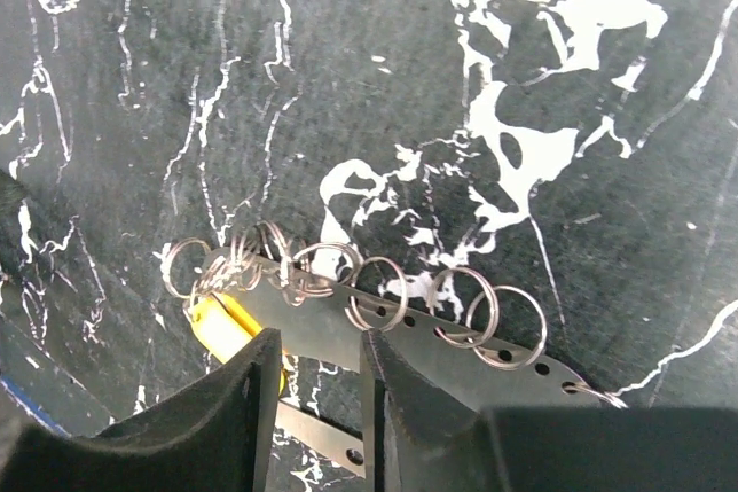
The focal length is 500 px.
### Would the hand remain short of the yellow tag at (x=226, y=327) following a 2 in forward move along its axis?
No

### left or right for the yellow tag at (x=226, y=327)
It's left for the yellow tag at (x=226, y=327).

